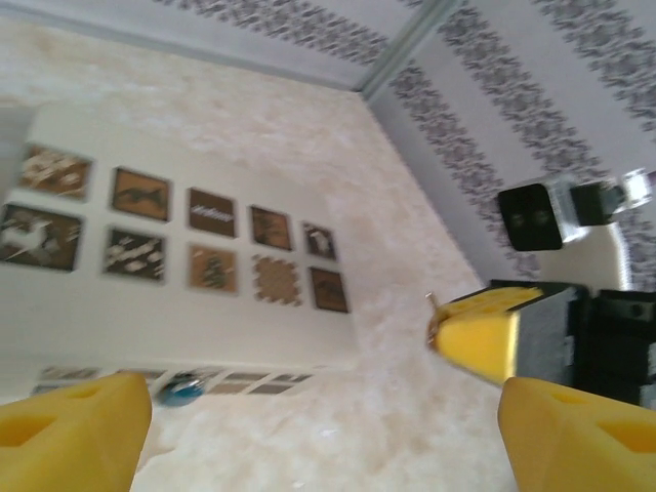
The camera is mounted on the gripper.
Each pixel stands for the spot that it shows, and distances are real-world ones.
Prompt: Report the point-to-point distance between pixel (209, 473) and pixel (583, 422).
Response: Approx. 28.6cm

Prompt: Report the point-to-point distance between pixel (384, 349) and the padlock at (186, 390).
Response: Approx. 25.6cm

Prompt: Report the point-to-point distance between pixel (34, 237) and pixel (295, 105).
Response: Approx. 48.7cm

